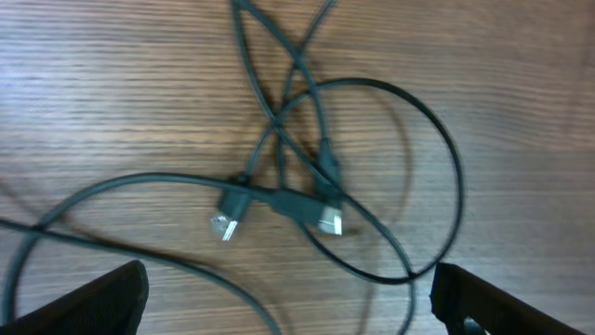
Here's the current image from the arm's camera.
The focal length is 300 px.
### aligned with the small plug at (x=234, y=201) within 0.5 inches?
(a) No
(b) Yes
(a)

### Ignoring left-right and up-down, how far ahead of the fingers along the approach axis is the small plug at (x=234, y=201)?
(a) 1.0 inches
(b) 2.2 inches
(c) 4.5 inches
(d) 0.5 inches
(b)

